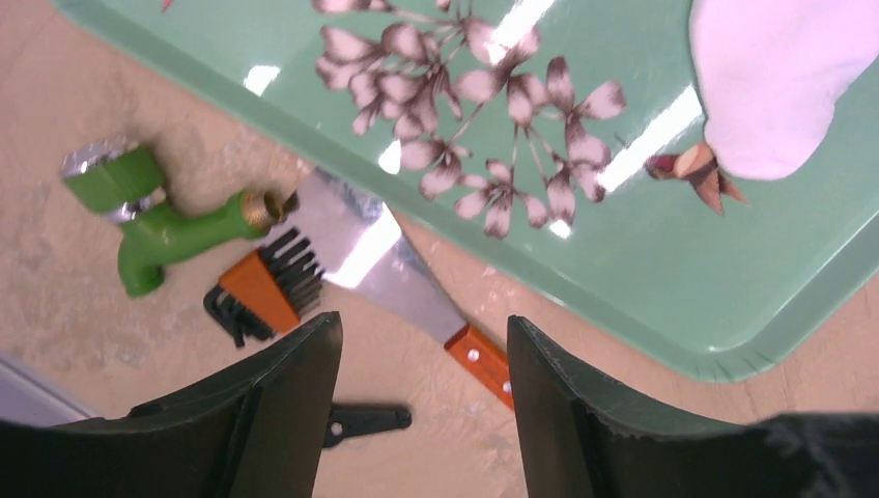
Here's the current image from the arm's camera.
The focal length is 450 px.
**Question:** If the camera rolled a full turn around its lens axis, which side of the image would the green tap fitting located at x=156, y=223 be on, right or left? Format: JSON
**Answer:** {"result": "left"}

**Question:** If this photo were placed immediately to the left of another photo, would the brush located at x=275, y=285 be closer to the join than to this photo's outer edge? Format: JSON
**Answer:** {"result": "no"}

